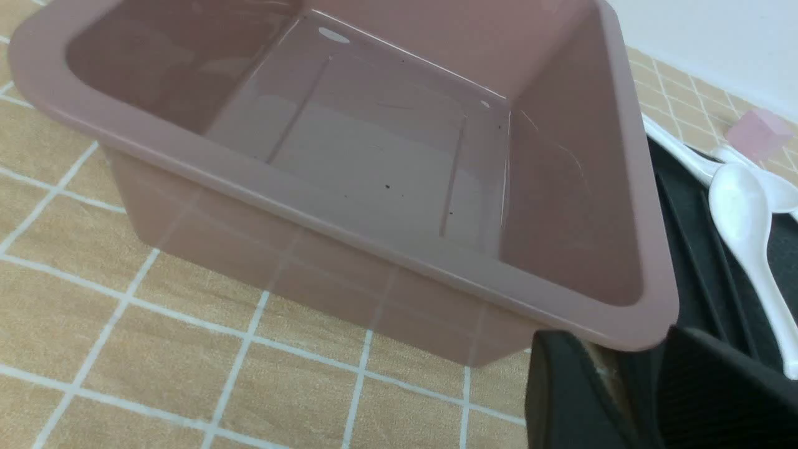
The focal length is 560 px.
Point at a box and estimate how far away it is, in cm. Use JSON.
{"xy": [374, 250], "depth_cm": 15.9}
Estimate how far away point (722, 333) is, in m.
0.326
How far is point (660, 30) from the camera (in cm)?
59.0
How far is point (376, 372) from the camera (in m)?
0.232
